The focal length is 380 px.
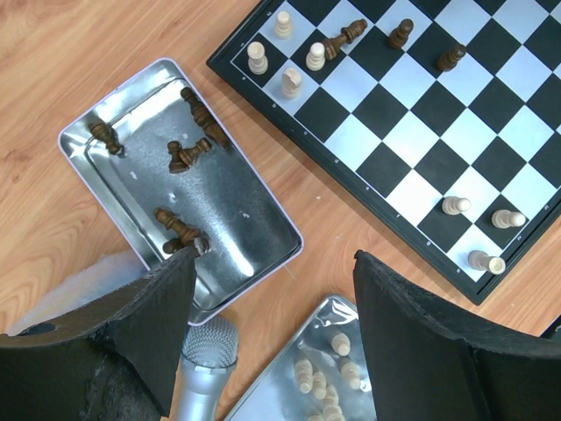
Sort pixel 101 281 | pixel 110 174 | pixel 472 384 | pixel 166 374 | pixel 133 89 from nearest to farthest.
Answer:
1. pixel 472 384
2. pixel 166 374
3. pixel 101 281
4. pixel 133 89
5. pixel 110 174

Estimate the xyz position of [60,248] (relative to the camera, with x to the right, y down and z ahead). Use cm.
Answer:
(-20.2, 3.5, 34.5)

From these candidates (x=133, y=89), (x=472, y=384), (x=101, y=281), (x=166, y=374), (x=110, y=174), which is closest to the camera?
(x=472, y=384)

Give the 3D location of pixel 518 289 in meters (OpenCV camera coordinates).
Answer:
(0.219, 0.073, 0.347)

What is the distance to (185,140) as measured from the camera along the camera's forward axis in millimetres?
343

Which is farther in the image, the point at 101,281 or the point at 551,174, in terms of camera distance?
the point at 551,174

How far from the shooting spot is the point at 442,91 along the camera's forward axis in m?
0.326

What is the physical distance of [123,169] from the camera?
13.50 inches

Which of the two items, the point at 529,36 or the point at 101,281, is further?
the point at 529,36

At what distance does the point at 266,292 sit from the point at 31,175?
242mm

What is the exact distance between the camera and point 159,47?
1.136 ft

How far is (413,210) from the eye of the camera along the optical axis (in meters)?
0.326

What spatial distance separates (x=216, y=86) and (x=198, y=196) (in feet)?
0.336

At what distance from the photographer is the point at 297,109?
0.326m

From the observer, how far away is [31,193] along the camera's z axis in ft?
1.132

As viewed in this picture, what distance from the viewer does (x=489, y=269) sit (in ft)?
0.974

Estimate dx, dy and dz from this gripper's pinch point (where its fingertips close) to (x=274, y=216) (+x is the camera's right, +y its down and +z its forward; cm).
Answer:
(-0.3, -1.4, 19.3)

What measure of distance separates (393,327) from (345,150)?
9.51 inches

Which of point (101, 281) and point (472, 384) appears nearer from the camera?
point (472, 384)

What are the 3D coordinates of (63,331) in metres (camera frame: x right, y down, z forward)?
(-0.041, 0.023, 0.070)

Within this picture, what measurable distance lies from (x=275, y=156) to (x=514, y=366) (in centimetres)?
30.6

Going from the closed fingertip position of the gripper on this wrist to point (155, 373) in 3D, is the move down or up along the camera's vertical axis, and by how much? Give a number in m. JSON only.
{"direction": "down", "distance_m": 0.024}

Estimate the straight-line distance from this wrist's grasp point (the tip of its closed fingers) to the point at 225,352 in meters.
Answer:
0.188

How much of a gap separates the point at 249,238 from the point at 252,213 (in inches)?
0.89

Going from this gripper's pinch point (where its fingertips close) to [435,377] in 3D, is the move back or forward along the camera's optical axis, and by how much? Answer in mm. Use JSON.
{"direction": "back", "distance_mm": 75}

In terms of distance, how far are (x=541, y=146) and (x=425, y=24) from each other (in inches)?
5.72

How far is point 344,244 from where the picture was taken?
1.138 feet
